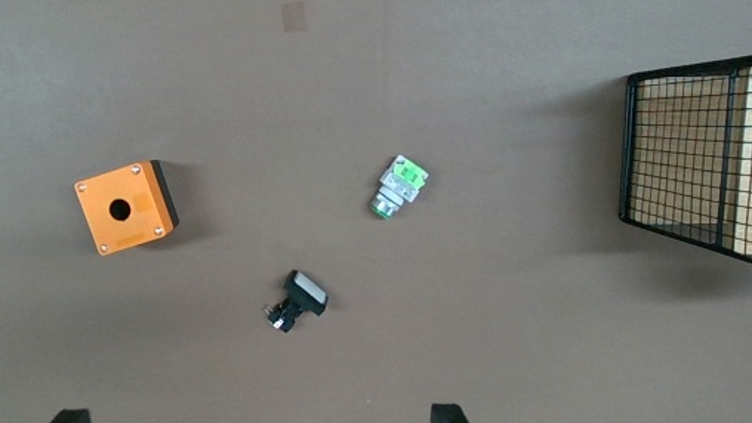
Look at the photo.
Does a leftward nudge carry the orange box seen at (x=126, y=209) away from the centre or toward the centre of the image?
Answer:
Away from the centre.
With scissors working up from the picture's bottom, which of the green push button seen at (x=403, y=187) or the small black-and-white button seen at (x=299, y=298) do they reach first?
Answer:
The small black-and-white button.
